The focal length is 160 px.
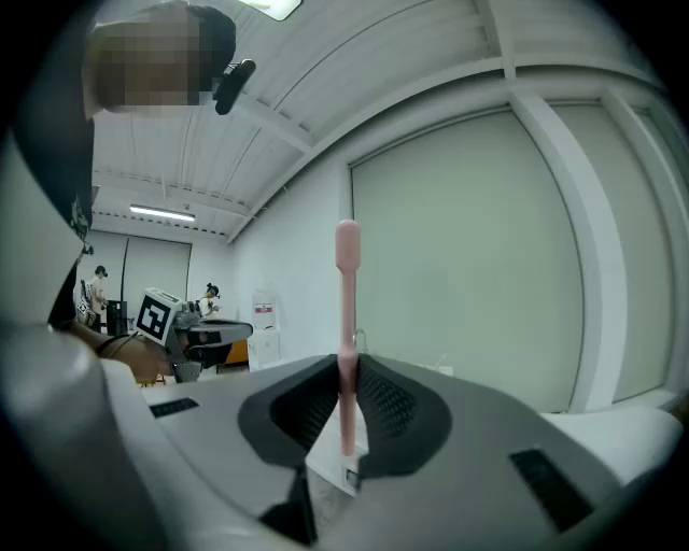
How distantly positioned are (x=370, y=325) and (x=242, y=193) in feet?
8.845

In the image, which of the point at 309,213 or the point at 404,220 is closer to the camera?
the point at 404,220

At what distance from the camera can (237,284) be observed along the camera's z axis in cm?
310.6

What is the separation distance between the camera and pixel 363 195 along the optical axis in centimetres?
137.6

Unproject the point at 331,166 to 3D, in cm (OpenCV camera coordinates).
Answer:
(-15.3, -107.5, 145.1)

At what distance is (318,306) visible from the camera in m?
1.350

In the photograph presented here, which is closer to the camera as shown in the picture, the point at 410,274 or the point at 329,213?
the point at 410,274

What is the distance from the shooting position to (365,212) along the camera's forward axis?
134.3cm

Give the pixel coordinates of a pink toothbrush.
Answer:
(348, 324)

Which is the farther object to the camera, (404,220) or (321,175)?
(321,175)

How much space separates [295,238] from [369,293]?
3.339 feet

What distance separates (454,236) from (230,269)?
4.624 meters

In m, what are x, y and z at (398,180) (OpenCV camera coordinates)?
(0.421, -0.750, 1.167)

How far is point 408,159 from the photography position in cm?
112.2

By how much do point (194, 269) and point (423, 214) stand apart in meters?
4.667

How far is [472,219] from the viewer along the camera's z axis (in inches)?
32.33

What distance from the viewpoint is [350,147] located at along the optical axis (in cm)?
130.8

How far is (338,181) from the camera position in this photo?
4.439 ft
